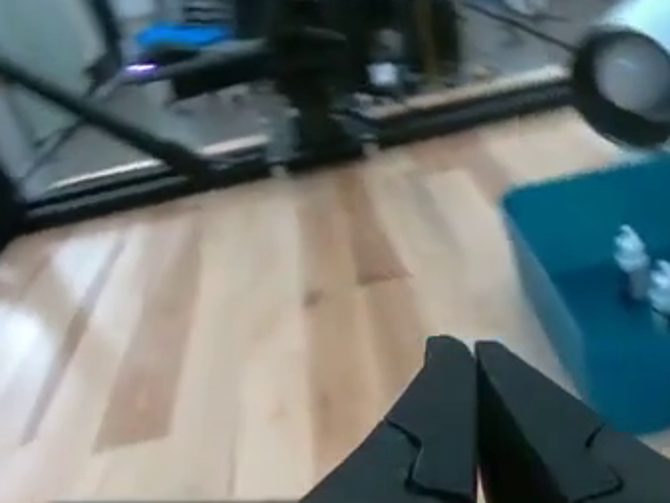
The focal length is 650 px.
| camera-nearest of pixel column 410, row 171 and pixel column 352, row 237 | Pixel column 352, row 237. |
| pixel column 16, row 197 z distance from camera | 76 cm. |
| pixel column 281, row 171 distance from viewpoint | 75 cm. |
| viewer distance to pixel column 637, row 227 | 44 cm. |
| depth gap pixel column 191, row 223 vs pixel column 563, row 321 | 36 cm. |
